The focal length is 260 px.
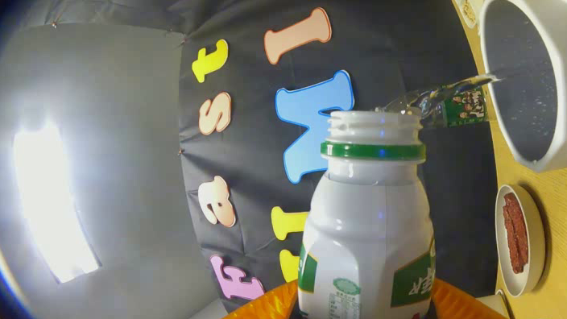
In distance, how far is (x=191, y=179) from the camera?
3.960 feet

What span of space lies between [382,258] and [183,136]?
1.270 meters

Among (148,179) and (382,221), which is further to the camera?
(148,179)

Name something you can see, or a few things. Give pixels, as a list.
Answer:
- green neck ring [372,153]

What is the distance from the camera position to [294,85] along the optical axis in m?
0.838

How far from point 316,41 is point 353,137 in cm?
81.9

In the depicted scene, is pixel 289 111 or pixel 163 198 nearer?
pixel 289 111

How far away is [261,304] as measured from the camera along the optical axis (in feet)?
0.334

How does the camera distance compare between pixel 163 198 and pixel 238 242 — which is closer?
pixel 238 242

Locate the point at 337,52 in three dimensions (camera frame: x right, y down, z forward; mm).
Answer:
(145, -377, 741)

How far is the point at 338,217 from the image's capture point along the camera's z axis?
3.31 inches

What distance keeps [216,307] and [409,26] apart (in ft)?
8.799

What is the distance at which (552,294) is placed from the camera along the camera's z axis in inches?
5.63

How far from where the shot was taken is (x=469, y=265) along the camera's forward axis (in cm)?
54.4

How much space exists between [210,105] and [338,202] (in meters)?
1.085

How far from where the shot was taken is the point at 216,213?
3.682ft

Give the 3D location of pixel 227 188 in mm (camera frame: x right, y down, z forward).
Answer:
(-233, 131, 1059)

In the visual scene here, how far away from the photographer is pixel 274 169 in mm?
908
